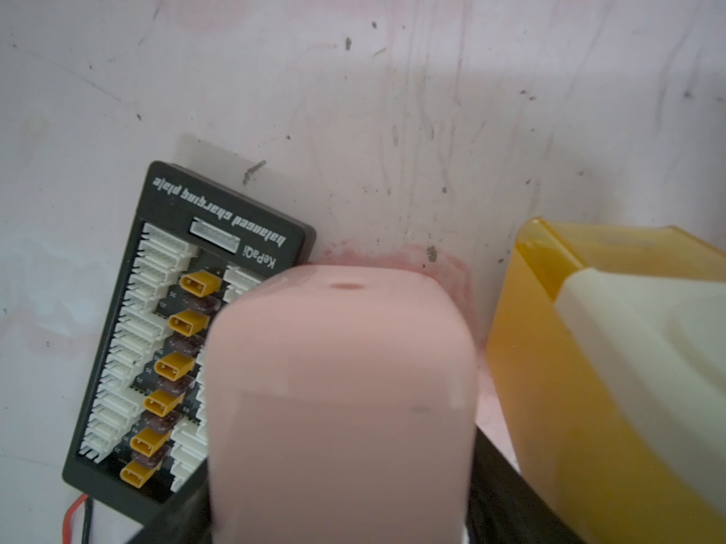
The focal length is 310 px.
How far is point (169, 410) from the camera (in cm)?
12.7
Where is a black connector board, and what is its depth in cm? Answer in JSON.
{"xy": [210, 242], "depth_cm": 11.8}
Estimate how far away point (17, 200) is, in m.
0.147
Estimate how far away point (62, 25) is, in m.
0.135
